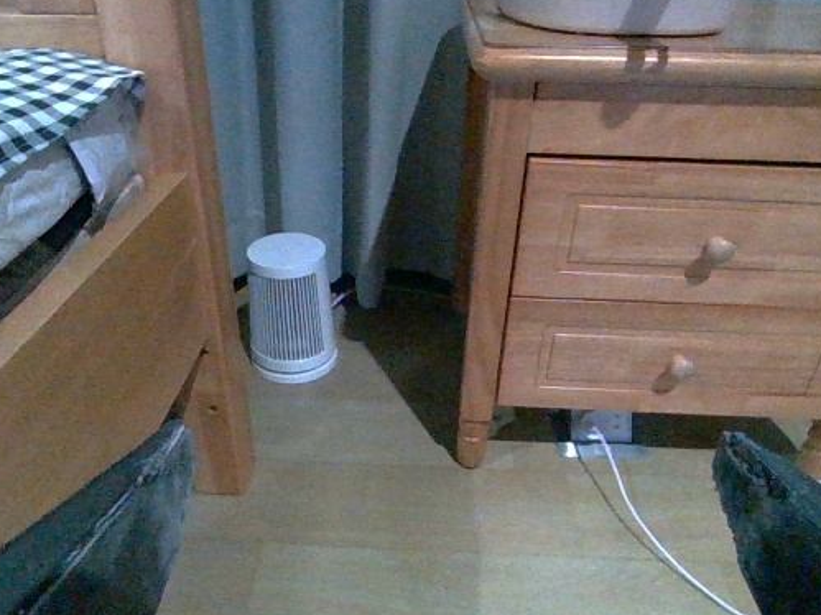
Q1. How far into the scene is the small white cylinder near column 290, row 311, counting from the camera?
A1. 93.3 cm

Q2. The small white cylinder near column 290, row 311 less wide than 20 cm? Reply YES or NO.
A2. YES

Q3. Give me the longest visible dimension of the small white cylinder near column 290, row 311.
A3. 22.1 cm

